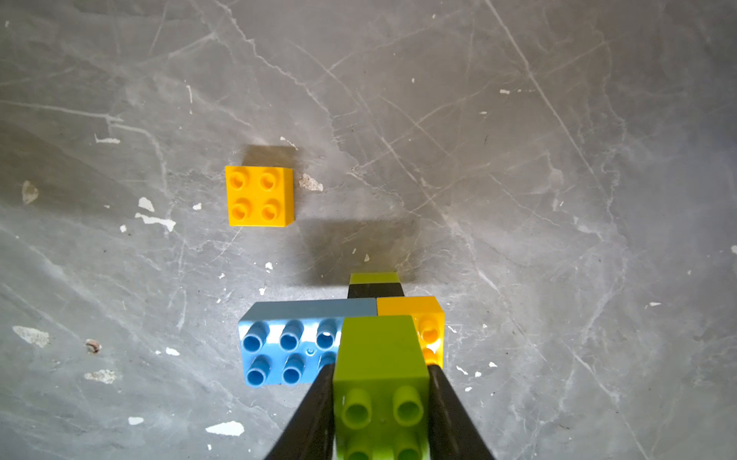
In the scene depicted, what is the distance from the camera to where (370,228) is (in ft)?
0.565

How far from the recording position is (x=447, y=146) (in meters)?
0.166

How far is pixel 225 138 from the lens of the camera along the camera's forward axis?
0.157 m

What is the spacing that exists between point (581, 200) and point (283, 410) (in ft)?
0.841

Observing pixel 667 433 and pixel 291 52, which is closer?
pixel 291 52

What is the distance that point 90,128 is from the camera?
0.498 feet

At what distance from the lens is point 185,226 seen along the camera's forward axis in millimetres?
165

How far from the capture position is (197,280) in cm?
17.1

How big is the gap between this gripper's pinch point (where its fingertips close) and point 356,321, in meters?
0.021

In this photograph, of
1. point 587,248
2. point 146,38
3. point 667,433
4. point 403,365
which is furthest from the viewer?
point 667,433

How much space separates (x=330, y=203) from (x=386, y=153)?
0.154ft

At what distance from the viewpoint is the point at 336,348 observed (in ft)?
0.400

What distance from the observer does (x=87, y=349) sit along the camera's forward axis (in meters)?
0.174

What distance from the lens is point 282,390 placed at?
188mm

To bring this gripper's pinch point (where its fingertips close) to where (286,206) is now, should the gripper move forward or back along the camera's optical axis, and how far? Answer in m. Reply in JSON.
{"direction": "forward", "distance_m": 0.054}

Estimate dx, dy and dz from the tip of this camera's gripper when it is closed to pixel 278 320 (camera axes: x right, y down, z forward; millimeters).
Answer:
(-49, -10, 28)

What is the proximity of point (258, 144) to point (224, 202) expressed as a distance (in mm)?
41

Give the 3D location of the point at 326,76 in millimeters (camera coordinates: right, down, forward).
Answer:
(-32, -87, 155)

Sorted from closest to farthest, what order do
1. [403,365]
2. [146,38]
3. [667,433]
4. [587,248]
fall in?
[403,365] → [146,38] → [587,248] → [667,433]

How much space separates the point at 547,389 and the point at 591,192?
5.68 inches

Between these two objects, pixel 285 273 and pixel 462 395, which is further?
pixel 462 395

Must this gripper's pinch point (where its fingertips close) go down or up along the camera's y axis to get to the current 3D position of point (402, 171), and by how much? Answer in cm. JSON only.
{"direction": "up", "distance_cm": 8.7}

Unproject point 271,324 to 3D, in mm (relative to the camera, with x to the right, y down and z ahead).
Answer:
(-51, 42, 123)

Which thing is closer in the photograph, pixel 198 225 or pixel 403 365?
pixel 403 365

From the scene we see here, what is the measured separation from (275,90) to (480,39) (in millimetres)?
128

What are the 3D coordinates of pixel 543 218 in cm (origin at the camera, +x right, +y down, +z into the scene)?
(11.4, -0.8, 17.8)

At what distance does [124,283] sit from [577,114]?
12.38 inches
